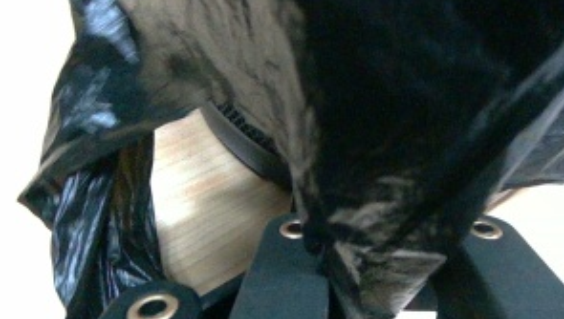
Which has the larger depth value, the spot at pixel (2, 159) or the spot at pixel (484, 27)? the spot at pixel (2, 159)
Which has the larger depth value, the spot at pixel (463, 128) or the spot at pixel (41, 285)? the spot at pixel (41, 285)
Tell me how far it is between the spot at pixel (260, 203) and the spot at pixel (463, 128). approximately 5.1 in
How far off is the spot at pixel (37, 148) from whoever took this picture? approximately 6.9 in
Compute the norm of the vector from the spot at pixel (484, 27) to the spot at pixel (213, 161). approximately 6.0 in
Where along the depth axis is the spot at pixel (213, 161), counting from the camera? approximately 7.1 in
Quick one: depth of the spot at pixel (260, 203)? approximately 6.6 in
